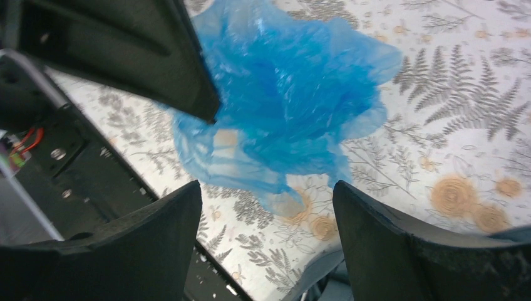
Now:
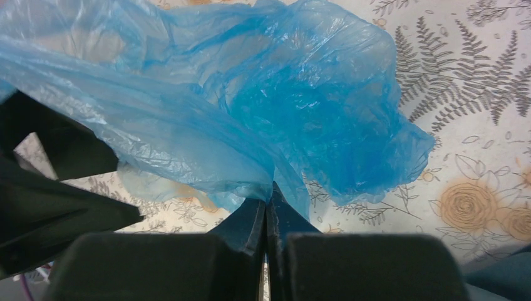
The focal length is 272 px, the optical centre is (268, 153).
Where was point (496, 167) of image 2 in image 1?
[480, 173]
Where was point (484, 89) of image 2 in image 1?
[487, 113]
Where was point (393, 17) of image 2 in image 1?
[437, 37]
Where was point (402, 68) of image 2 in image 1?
[434, 78]
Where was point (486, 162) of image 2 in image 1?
[475, 167]
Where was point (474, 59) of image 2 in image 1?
[486, 88]
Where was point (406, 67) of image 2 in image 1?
[436, 78]
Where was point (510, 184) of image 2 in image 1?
[486, 187]
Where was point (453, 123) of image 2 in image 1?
[459, 132]
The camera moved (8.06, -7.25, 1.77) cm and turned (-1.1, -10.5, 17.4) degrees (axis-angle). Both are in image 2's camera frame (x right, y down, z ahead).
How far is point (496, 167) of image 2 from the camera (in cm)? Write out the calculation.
In image 1: (480, 173)
Lens distortion: small
With the camera's turn undone = (480, 173) rotated by (1.1, 10.5, -17.4) degrees = (569, 86)
Shift in y = 86 - 167 = -81 px
Pixels from centre = 86 - 153 = -67 px
Depth = (focal length * move down - pixels from centre * move ahead) / shift = (272 * (-7.25) - (-67) * 1.77) / (-81) = (-1972 - (-118.59)) / (-81) = -1853.41 / (-81) = 22.9 cm
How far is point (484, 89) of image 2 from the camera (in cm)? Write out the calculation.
In image 1: (487, 113)
Lens distortion: small
With the camera's turn undone = (487, 113) rotated by (1.1, 10.5, -17.4) degrees = (556, 15)
Shift in y = 15 - 89 = -74 px
Pixels from centre = 15 - 153 = -138 px
Depth = (focal length * move down - pixels from centre * move ahead) / shift = (272 * (-7.25) - (-138) * 1.77) / (-74) = (-1972 - (-244.26)) / (-74) = -1727.74 / (-74) = 23.3 cm
